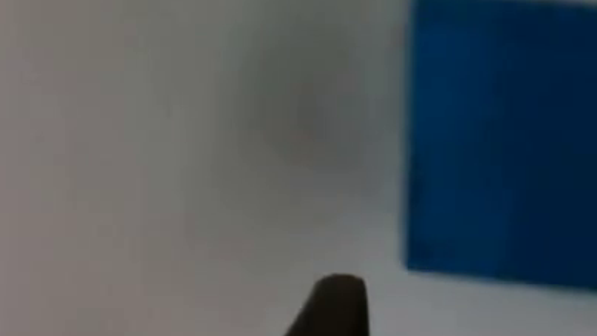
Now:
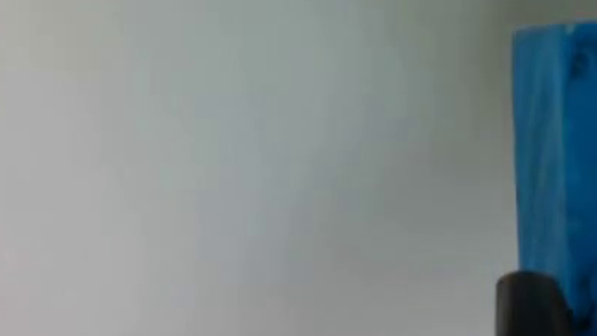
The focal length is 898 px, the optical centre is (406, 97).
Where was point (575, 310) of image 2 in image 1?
on the gripper
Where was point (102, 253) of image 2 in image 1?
out of view
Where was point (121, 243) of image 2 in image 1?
out of view
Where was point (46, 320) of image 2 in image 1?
out of view
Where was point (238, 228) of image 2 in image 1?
out of view
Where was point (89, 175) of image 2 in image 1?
out of view
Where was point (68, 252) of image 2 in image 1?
out of view
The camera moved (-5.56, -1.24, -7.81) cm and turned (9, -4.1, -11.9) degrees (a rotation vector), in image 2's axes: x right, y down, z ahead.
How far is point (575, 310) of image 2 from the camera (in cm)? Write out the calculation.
Match in image 1: it moves with the camera, so can't triangulate
Estimated depth ~ 11.3 cm
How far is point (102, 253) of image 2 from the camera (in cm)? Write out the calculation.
Match in image 1: out of view, so can't triangulate
Estimated depth ~ 30.6 cm
